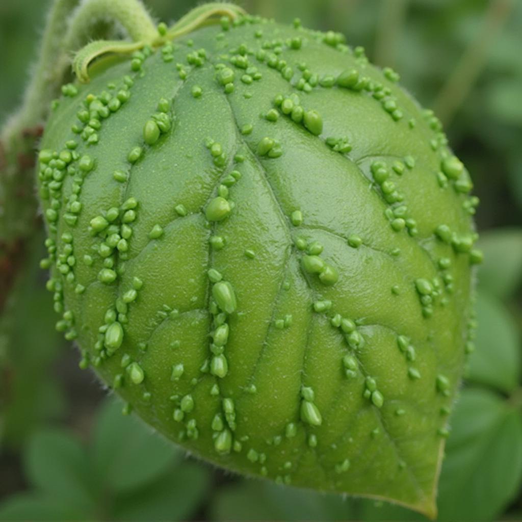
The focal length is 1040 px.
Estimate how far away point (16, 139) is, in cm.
14.9
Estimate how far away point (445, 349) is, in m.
0.127
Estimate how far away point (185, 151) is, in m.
0.118
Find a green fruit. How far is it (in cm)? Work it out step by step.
Location: (264, 255)
Endpoints: (129, 57), (433, 514)
Span in pixels = √((433 − 129)² + (514 − 57)²) = 549 px
Actual span ≈ 6.3 cm
Distance = focal length × actual span ÷ span in pixels = 1040 × 6.3 ÷ 549 = 11.9 cm
